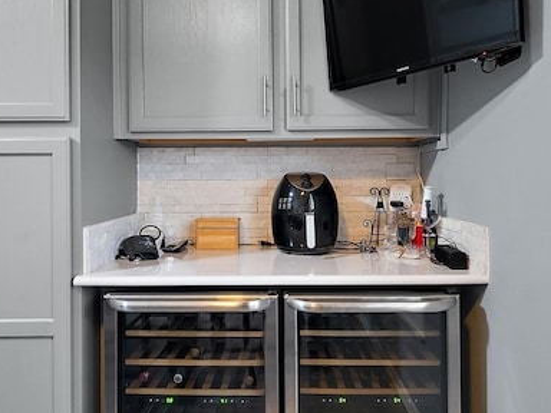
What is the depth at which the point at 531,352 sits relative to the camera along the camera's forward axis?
1295 mm

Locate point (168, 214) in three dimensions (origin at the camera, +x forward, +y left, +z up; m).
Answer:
(2.21, 0.55, -0.04)

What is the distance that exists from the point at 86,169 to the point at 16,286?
464mm

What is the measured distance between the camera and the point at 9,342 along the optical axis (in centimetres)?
151

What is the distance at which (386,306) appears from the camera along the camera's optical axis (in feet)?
4.98

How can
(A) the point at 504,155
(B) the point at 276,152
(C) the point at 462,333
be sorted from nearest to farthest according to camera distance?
(A) the point at 504,155, (C) the point at 462,333, (B) the point at 276,152

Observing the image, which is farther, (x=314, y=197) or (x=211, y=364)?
(x=314, y=197)

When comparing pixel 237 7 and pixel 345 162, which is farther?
pixel 345 162

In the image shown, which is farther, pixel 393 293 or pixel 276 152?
pixel 276 152

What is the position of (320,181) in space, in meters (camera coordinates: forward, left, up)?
(1.92, -0.20, 0.12)

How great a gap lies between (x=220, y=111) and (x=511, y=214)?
3.91ft

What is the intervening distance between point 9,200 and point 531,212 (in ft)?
5.57

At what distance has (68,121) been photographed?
1.51 metres

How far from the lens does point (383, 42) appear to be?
63.2 inches

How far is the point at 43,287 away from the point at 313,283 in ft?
3.09

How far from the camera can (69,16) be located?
4.89 feet

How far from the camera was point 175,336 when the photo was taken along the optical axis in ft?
5.23

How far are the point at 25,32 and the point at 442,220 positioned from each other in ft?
5.91

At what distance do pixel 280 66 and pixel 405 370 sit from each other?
1.33 m

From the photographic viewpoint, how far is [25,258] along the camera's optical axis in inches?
59.3

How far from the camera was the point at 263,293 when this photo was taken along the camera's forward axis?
1566 mm

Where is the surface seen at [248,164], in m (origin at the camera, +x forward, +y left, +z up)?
(2.21, 0.14, 0.22)

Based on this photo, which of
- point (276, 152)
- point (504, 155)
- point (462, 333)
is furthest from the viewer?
point (276, 152)
